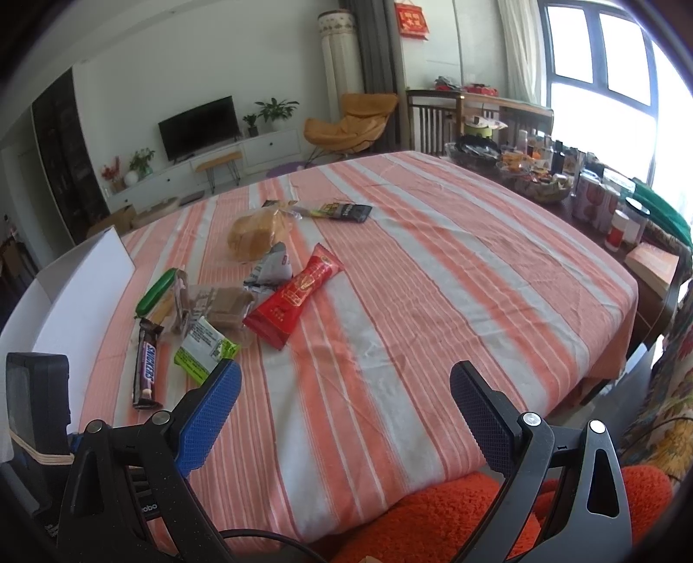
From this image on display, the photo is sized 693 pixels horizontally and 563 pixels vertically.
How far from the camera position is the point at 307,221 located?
0.43 m

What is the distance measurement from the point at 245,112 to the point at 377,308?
2.99 meters

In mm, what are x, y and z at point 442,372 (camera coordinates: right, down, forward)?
(82, 70, 202)

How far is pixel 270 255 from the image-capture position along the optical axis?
264 mm

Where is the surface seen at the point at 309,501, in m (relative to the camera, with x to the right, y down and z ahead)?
(-0.023, 0.145, 0.136)

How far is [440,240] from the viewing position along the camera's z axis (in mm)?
348

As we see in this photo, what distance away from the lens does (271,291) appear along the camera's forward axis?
27.8 centimetres

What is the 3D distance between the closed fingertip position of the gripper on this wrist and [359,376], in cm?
9.1

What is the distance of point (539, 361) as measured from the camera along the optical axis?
188mm

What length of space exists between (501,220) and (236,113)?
2.94m

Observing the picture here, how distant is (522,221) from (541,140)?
61.3 centimetres

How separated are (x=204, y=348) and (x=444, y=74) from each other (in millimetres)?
2972

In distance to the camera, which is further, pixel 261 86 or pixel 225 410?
pixel 261 86

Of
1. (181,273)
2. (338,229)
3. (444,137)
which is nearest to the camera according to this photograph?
(181,273)

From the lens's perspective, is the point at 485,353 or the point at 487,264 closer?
the point at 485,353

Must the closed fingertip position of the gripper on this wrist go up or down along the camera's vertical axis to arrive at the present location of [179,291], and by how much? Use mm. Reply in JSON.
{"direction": "up", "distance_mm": 32}

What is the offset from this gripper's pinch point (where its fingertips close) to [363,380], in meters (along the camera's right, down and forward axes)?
(0.015, 0.039, 0.079)

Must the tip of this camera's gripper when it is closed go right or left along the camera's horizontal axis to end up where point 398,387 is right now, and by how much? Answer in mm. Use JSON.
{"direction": "right", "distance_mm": 43}

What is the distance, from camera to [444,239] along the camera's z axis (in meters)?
0.35

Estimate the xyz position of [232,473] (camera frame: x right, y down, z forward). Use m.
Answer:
(-0.083, 0.140, 0.152)

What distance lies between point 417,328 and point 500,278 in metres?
0.13

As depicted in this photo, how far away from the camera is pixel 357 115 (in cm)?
215.3

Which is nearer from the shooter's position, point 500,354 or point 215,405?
point 215,405

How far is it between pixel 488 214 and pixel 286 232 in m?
0.34

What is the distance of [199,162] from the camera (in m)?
2.30

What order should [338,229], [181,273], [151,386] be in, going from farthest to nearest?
[338,229] > [181,273] > [151,386]

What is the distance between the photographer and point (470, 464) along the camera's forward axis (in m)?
0.14
